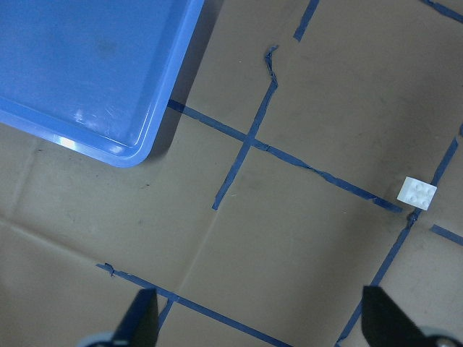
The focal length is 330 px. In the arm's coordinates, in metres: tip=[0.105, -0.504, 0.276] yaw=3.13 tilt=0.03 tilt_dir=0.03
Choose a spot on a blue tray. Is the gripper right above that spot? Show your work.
Blue tray: at (90, 66)
Spot straight below the gripper: (249, 198)
Gap right in the image ~ -0.194 m
Gap up in the image ~ 0.170 m
Image right, in the arm's axes = (cos(yaw), sin(yaw)) = (cos(3.13), sin(3.13)) = (-1.000, 0.012)
Image up, in the arm's axes = (-sin(yaw), cos(yaw)) = (-0.012, -1.000)
Move = gap right * image right + gap up * image up = -0.194 * (-1.000, 0.012) + 0.170 * (-0.012, -1.000) = (0.192, -0.172) m
Target = tip + move = (0.105, -0.504) + (0.192, -0.172) = (0.297, -0.676) m
Length of the move = sqrt(0.192**2 + (-0.172)**2) = 0.258 m
Lined up (within 0.02 m)? 0.258 >= 0.02, so no
